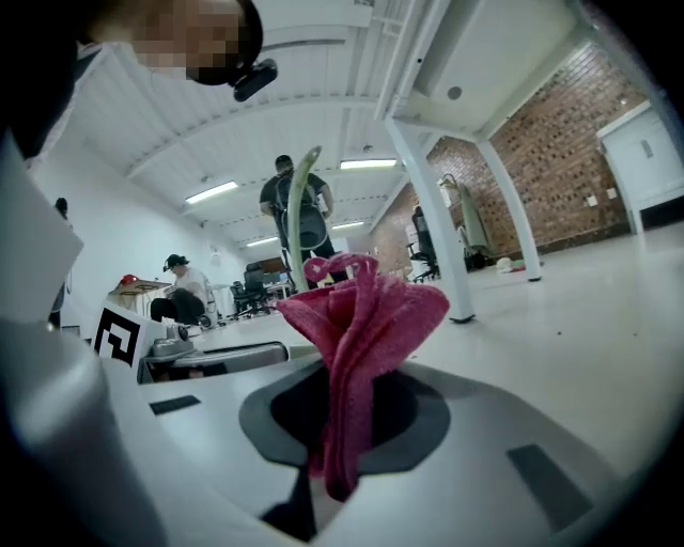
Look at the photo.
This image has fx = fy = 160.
distance camera to the surface at (447, 212) (feet)	1.3
sensor-to-surface at (220, 156) distance (feet)	6.9
deeper of the surface at (472, 223) and the surface at (204, 259)	surface at (204, 259)
the surface at (267, 150) observed depth (feet)	7.8
camera range to the surface at (431, 342) (feet)	1.0
measured distance the surface at (204, 259) to the surface at (220, 156) (feet)	9.1
true distance the surface at (217, 200) to the surface at (472, 223) (feet)	16.5
